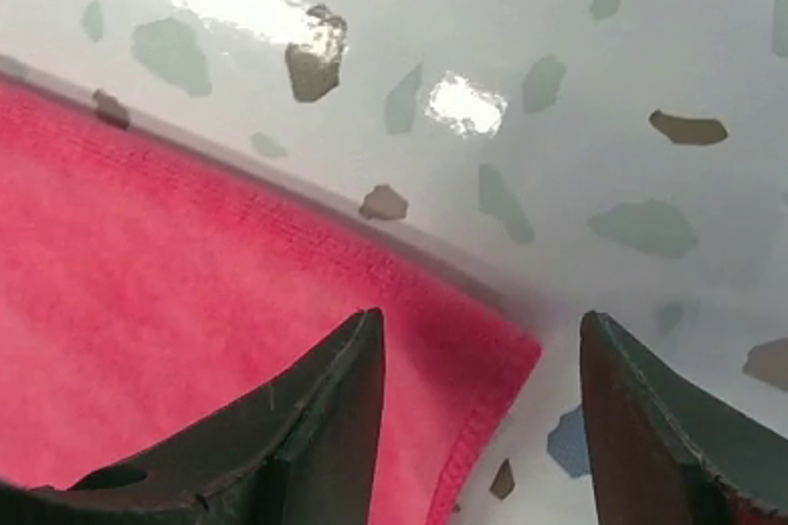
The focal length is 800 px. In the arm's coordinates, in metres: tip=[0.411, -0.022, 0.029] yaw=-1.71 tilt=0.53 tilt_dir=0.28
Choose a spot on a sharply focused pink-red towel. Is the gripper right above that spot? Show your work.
Sharply focused pink-red towel: at (55, 289)
Spot straight below the gripper: (507, 277)
Gap right in the image ≈ -0.119 m
Gap up in the image ≈ -0.017 m
Image right, in the arm's axes = (cos(yaw), sin(yaw)) = (cos(-1.71), sin(-1.71)) = (-0.139, -0.990)
Image up, in the arm's axes = (-sin(yaw), cos(yaw)) = (0.990, -0.139)
Move = gap right · image right + gap up · image up = -0.119 · (-0.139, -0.990) + (-0.017) · (0.990, -0.139) = (0.000, 0.120) m
Goal = tip + move = (0.411, -0.022) + (0.000, 0.120) = (0.411, 0.098) m
Distance to move = √(0.000² + 0.120²) = 0.120 m
Lined up (within 0.02 m)? 0.120 ≥ 0.02, so no
